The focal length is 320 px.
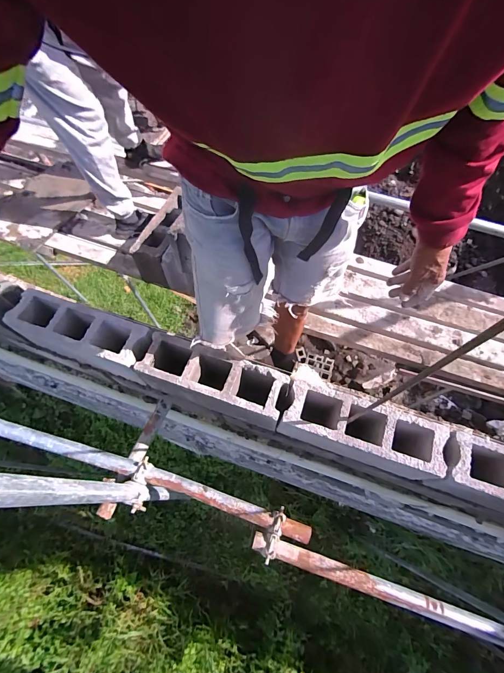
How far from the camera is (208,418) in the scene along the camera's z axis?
129.2 cm

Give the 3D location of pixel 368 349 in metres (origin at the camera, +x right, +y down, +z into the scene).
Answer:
(0.482, 0.053, 1.298)

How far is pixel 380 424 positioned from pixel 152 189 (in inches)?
63.72

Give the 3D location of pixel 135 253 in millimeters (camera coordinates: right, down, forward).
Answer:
(-452, -326, 1262)

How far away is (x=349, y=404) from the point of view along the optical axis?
0.830m

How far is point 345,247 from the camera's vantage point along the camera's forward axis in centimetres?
69.5

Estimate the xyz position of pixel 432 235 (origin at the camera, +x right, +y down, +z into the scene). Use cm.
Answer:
(29.6, -16.5, 51.2)

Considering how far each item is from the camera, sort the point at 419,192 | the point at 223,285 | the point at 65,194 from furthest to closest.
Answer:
the point at 65,194
the point at 223,285
the point at 419,192

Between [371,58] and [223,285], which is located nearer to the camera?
[371,58]

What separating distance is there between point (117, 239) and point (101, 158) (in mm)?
377

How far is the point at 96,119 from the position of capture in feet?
3.946

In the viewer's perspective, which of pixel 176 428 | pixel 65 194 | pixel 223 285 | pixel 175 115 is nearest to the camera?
pixel 175 115

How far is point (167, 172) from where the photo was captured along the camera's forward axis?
1818 millimetres

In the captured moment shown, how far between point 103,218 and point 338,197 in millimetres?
1481

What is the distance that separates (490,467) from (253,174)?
35.59 inches

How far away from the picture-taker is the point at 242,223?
1.623 ft

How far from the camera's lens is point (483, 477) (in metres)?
0.782

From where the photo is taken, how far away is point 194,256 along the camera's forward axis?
0.643 meters

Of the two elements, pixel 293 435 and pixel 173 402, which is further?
pixel 173 402

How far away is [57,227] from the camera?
1.615 metres

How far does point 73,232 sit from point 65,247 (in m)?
0.093

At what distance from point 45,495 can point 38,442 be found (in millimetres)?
652

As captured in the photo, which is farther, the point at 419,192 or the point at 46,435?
the point at 46,435
